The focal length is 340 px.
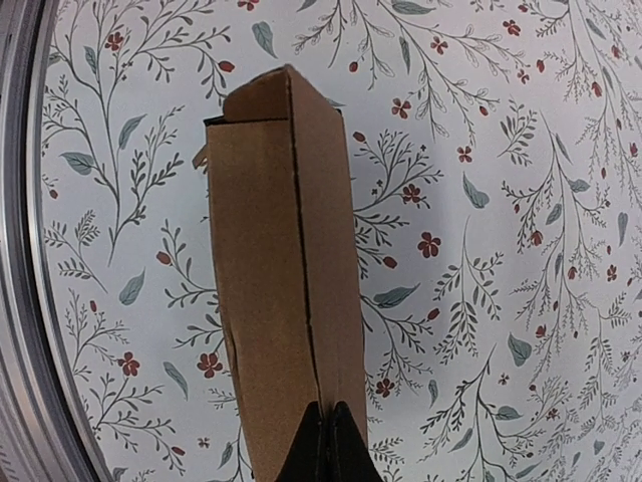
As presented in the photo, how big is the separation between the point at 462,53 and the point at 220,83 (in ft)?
0.57

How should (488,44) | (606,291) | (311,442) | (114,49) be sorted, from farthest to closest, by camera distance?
(606,291), (488,44), (114,49), (311,442)

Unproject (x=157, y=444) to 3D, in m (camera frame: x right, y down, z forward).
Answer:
(-0.130, 0.161, 0.215)

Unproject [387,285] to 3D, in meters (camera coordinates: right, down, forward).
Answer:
(0.042, 0.031, 0.220)

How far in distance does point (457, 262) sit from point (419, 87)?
0.12 meters

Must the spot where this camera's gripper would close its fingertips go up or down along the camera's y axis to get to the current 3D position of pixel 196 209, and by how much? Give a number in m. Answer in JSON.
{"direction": "up", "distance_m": 0.071}

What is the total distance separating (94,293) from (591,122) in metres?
0.42

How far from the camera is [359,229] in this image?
0.708ft

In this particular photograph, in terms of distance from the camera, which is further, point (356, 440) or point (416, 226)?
point (416, 226)

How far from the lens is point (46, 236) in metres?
0.20

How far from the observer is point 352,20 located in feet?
0.68

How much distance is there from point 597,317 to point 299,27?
34.8cm

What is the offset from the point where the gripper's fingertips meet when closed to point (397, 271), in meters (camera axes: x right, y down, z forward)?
(0.048, -0.031, 0.126)

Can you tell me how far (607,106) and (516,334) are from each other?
0.758 feet

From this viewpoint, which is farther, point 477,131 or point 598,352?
point 598,352

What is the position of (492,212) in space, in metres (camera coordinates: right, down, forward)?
(0.120, -0.019, 0.223)

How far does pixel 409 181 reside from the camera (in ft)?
0.71

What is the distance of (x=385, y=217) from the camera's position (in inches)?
8.53

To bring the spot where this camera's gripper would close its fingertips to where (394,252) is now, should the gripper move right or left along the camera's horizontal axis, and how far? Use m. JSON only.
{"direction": "right", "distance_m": 0.045}

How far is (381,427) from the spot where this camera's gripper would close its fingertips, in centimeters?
16.6

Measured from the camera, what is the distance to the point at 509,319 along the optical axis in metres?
0.23

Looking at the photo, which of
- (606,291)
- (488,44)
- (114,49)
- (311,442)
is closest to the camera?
(311,442)

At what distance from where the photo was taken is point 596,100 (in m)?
0.23

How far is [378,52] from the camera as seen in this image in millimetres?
209

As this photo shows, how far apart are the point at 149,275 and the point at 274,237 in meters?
0.14

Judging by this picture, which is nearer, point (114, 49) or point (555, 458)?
point (114, 49)

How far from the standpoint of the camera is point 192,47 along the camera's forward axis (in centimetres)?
19.8
